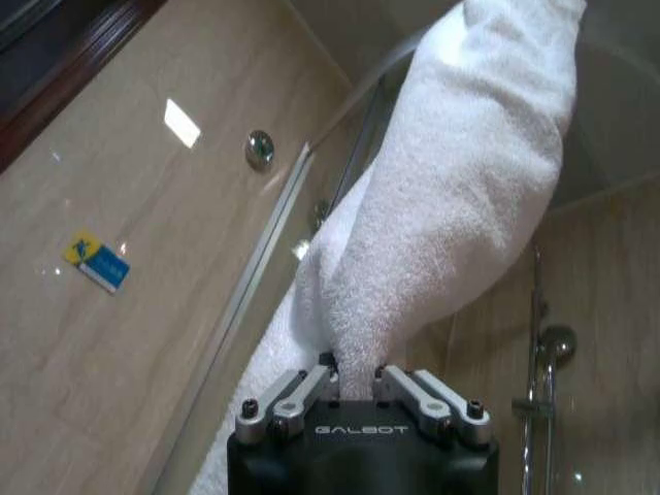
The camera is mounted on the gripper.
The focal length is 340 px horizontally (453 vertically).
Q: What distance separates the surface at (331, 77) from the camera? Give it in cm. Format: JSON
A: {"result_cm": 130.4}
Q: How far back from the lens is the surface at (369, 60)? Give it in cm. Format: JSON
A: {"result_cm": 124.0}
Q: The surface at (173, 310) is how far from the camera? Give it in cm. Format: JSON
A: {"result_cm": 80.4}
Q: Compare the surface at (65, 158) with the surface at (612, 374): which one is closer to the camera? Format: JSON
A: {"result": "surface at (65, 158)"}
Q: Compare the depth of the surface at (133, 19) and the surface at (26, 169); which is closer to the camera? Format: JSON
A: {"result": "surface at (26, 169)"}
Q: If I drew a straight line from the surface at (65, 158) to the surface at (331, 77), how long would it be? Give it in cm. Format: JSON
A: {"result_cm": 88.8}
